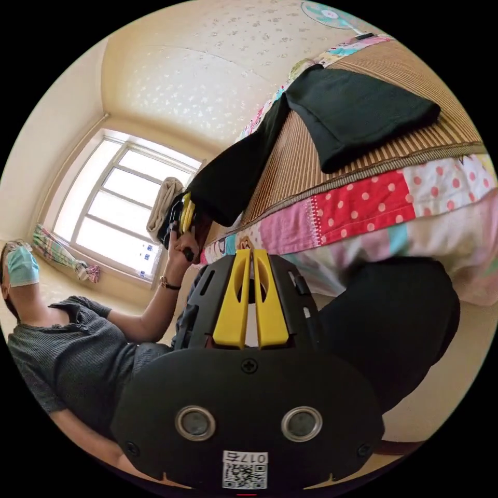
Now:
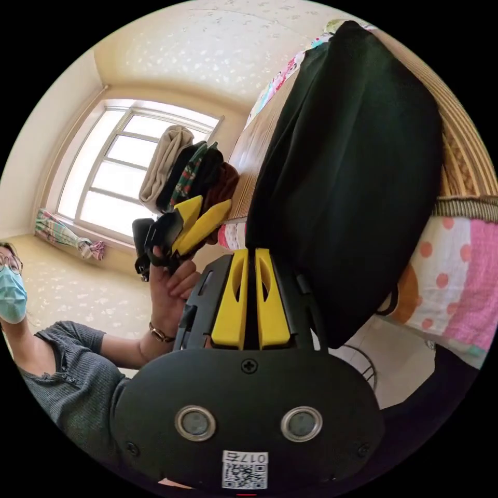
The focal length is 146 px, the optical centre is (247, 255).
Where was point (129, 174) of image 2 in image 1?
[123, 207]
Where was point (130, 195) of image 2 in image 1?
[125, 226]
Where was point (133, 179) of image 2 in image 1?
[126, 212]
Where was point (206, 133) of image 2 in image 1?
[191, 174]
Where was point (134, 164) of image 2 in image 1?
[127, 198]
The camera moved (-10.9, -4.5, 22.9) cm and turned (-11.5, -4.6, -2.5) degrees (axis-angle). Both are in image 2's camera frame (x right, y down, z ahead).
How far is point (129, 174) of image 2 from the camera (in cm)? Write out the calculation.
In image 1: (123, 207)
Lens distortion: too large to triangulate
Estimated depth ≈ 133.0 cm
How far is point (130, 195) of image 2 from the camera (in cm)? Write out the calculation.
In image 1: (125, 226)
Lens distortion: too large to triangulate
Estimated depth ≈ 139.1 cm
